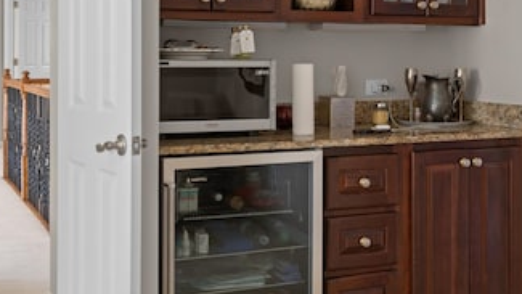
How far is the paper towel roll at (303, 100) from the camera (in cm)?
360.9
